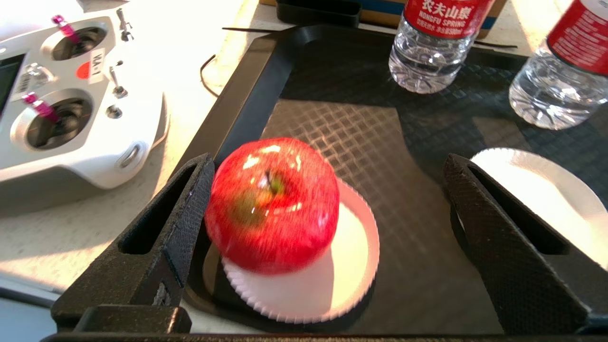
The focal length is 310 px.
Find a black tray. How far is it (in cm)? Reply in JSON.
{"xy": [380, 118], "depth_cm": 28.4}
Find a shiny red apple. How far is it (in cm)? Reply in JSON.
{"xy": [271, 204], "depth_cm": 15.3}
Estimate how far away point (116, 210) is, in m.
0.24
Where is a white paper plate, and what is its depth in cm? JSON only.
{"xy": [342, 265], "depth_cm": 20.1}
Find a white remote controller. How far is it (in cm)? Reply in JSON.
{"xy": [71, 94], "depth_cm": 23.8}
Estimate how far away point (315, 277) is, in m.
0.20
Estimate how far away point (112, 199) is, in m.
0.24
